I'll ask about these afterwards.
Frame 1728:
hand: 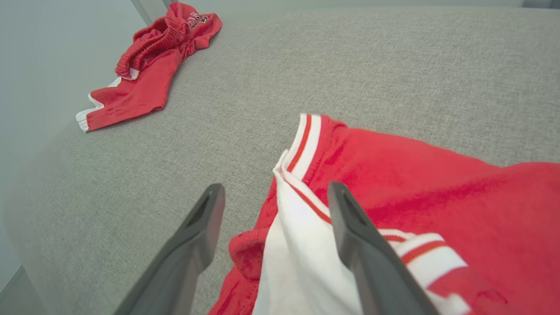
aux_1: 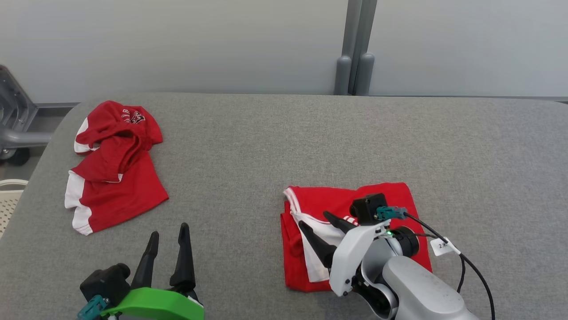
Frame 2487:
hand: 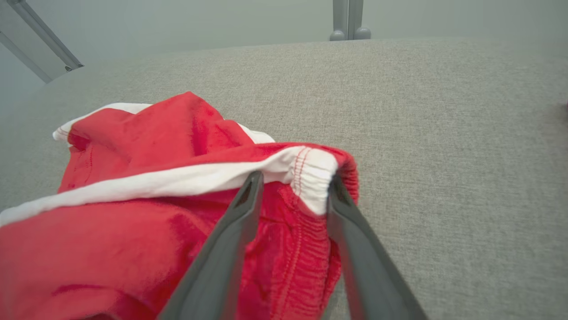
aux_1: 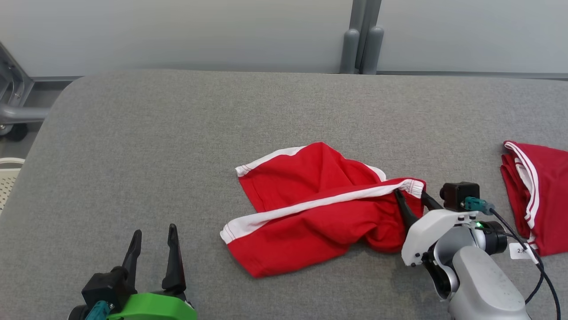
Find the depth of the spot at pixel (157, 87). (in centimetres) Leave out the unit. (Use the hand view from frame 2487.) 27.5
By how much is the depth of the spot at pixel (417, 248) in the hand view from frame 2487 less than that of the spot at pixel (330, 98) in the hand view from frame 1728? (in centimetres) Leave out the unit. 11.6
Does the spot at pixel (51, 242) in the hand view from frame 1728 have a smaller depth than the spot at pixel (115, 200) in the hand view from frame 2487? no
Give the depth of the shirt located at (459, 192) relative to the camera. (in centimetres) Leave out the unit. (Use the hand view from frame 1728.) 13.8
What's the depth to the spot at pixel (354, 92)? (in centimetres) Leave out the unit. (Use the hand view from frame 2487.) 19.9
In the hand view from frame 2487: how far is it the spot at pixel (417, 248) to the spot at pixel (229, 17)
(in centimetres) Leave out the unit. 66.2
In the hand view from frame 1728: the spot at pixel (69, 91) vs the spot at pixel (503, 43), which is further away spot at pixel (69, 91)
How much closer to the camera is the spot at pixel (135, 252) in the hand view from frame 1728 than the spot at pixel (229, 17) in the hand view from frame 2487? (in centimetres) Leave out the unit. 37.2
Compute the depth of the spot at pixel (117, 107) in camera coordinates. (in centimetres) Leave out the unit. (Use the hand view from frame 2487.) 20.2
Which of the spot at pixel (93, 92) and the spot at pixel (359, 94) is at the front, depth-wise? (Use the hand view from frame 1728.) spot at pixel (359, 94)
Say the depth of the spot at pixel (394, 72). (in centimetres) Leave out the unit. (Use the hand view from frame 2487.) 21.0
